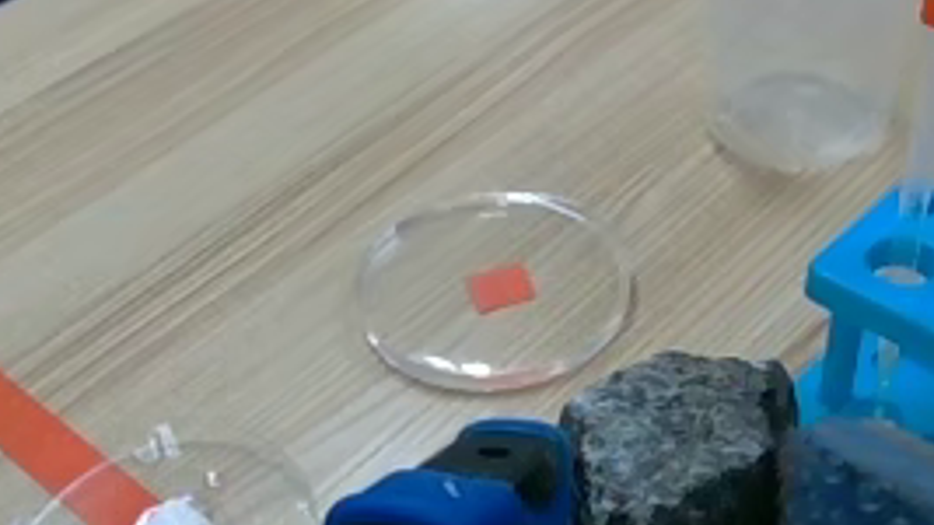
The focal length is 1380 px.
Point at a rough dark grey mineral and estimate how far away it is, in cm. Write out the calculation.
Position in the image: (673, 435)
Edge pixels: (577, 508), (773, 511)
Size in pixels = √((773 − 577)² + (511 − 508)²) = 196 px
True size ≈ 2.1 cm
Distance = focal length × true size ÷ size in pixels = 1380 × 2.1 ÷ 196 = 14.8 cm
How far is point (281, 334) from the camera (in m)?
0.46
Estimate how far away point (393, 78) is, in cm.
55.2
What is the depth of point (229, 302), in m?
0.47
